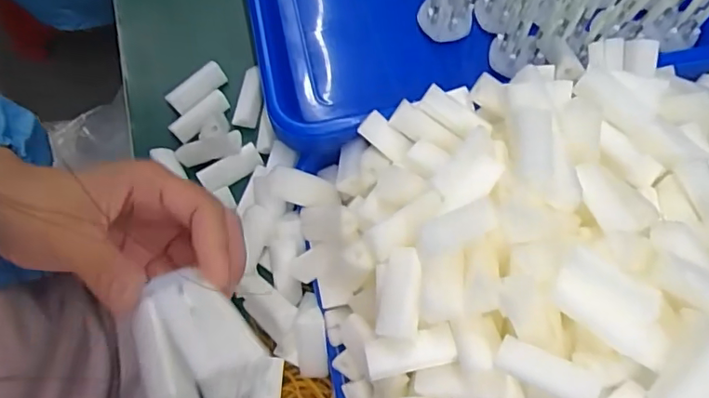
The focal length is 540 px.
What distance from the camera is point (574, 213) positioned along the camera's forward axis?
280 millimetres

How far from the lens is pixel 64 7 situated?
1.030m

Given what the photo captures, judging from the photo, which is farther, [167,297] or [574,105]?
[574,105]

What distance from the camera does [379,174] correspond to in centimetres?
31.4

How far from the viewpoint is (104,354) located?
404 mm

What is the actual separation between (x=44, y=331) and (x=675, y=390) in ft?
1.143

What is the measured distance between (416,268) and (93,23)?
1.018 metres

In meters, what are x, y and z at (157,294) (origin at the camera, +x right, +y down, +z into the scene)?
(-0.084, 0.041, 0.232)

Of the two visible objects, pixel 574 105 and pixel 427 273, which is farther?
pixel 574 105

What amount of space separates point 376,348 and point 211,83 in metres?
0.243

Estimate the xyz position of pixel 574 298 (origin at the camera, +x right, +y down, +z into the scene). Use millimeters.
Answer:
(102, 46, 251)

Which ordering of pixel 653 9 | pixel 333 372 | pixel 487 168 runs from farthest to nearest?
pixel 653 9, pixel 333 372, pixel 487 168

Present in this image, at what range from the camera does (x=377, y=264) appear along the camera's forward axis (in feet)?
0.944

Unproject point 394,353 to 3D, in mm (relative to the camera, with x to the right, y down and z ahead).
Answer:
(20, 77, 270)

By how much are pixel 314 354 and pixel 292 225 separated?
0.081m

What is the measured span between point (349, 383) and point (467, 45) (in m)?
0.250

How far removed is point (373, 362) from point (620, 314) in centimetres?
11.8

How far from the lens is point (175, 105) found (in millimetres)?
404

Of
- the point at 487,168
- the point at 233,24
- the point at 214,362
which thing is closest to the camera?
the point at 214,362

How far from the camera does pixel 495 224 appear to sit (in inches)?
10.61

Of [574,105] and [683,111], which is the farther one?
[683,111]

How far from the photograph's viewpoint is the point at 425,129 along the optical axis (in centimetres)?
32.2

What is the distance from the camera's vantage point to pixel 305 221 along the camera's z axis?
1.116 ft
